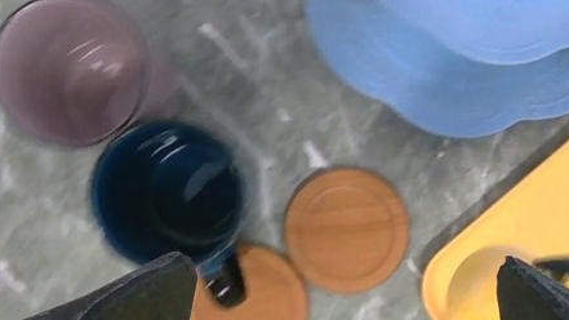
1. If the mauve mug at column 75, row 79 slid into the dark-blue mug at column 167, row 190, which way would the dark-blue mug at column 167, row 190 get knocked from the camera's view, right or left?
right
2. To list the dark-blue mug at column 167, row 190 after the mauve mug at column 75, row 79 when naming things across the image from one edge to the other, which edge, left or right, do you begin at?
left
